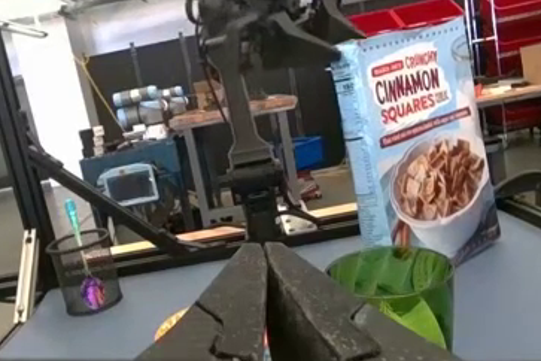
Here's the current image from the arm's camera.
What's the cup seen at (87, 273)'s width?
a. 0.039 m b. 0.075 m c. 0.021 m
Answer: b
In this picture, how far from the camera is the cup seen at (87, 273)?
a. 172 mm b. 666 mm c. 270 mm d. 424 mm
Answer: b
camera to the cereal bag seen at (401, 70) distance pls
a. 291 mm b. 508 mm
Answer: b
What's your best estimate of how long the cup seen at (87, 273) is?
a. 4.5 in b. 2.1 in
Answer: a
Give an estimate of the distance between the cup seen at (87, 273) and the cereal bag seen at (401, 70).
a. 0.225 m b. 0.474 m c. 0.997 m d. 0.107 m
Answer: b
